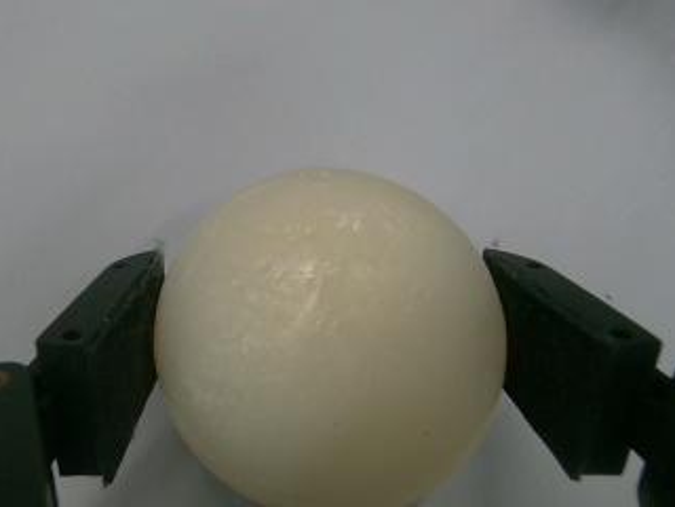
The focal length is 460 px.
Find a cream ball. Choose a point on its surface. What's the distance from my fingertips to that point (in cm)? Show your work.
Where the fingertips would meet: at (315, 279), depth ≈ 11.2 cm
Cream ball: at (332, 317), depth ≈ 7.2 cm
Forward = object depth - fingertip depth = 7.2 - 11.2 = -4.0 cm
Right of the fingertips ≈ -0.1 cm
Down from the fingertips ≈ 0.4 cm
Total distance = √(forward² + right² + down²) = √((-4.0)² + (-0.1)² + 0.4²) = 4.0 cm
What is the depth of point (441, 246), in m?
0.08
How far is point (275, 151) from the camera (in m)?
0.13
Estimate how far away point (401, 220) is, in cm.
8.0
